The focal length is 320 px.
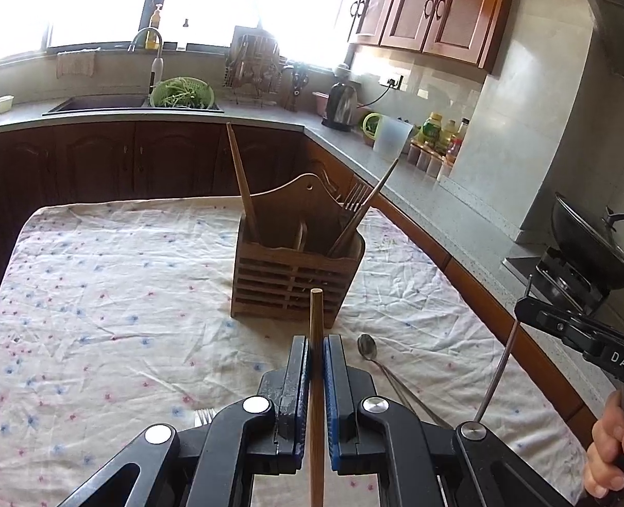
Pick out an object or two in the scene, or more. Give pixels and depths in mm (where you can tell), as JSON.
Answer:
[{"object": "wooden utensil holder", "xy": [294, 271], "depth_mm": 378}, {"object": "wooden chopstick", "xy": [315, 420]}, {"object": "table", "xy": [96, 297], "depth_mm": 359}, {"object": "spoon", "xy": [367, 346], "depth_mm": 410}, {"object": "green colander", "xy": [183, 94], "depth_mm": 1272}, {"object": "stove", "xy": [562, 285], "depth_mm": 612}]

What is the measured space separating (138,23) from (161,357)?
1.917 m

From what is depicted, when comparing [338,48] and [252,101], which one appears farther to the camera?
[338,48]

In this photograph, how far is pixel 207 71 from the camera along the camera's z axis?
1468mm

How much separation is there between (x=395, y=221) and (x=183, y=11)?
1.697 meters

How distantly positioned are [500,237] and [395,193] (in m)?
0.339

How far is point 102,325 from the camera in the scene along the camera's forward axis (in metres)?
0.327

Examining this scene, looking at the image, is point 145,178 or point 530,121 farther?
point 145,178

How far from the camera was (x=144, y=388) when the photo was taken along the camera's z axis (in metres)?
0.283

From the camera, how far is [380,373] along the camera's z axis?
38.8cm

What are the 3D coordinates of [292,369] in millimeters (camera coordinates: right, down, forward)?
(-6, 38, 99)

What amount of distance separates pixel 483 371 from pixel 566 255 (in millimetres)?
462

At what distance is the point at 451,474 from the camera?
0.061m

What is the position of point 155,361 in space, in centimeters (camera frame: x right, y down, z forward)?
(-17.7, 12.1, 31.4)

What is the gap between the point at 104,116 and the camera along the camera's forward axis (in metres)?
0.947

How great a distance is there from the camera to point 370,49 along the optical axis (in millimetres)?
1743

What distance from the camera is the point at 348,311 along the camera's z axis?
0.476m

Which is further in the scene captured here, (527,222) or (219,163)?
(219,163)
